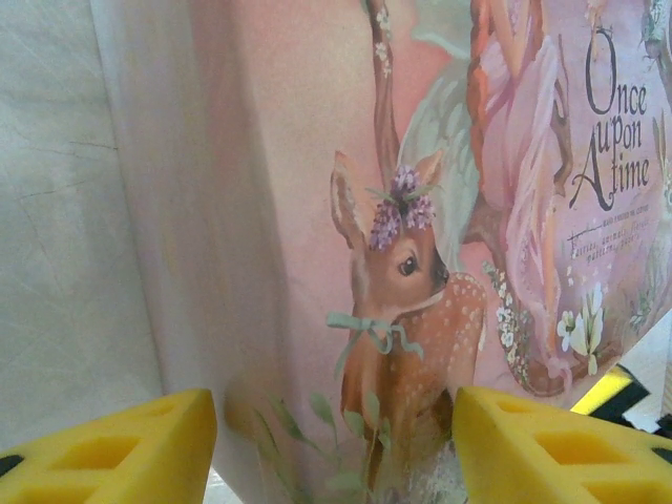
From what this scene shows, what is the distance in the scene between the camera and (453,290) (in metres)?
0.087

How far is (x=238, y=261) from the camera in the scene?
0.229 ft

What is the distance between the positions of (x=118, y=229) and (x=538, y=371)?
129 mm

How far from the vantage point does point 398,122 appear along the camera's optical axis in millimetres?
72

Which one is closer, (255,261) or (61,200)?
(255,261)

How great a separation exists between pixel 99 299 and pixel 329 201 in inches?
3.58

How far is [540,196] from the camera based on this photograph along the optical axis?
10.9 cm

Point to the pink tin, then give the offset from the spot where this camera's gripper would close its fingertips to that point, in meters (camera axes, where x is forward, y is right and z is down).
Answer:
[315,210], offset (-0.028, -0.003, -0.042)

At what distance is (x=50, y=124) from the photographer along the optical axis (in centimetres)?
11.1

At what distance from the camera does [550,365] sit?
121 millimetres

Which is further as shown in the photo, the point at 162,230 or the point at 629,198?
the point at 629,198

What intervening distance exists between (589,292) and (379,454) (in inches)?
3.91

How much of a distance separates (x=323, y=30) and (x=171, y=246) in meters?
0.058

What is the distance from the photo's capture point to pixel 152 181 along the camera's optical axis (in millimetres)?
96

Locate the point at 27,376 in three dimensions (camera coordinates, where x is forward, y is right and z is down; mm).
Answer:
(112, -83, 34)

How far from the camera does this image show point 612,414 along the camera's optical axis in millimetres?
224

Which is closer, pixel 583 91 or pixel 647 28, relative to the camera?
pixel 583 91

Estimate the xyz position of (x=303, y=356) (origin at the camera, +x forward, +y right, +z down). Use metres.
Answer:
(0.067, -0.004, 0.017)
